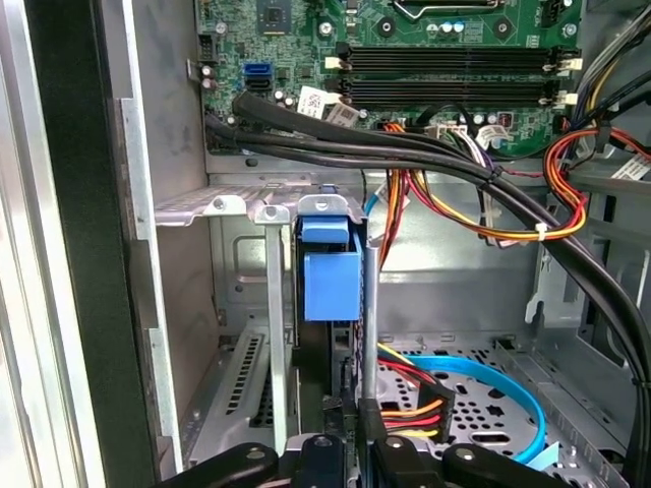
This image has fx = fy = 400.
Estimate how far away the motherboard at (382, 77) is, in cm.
25.7
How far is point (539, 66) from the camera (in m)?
0.26
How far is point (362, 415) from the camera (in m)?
0.14
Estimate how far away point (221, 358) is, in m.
0.29
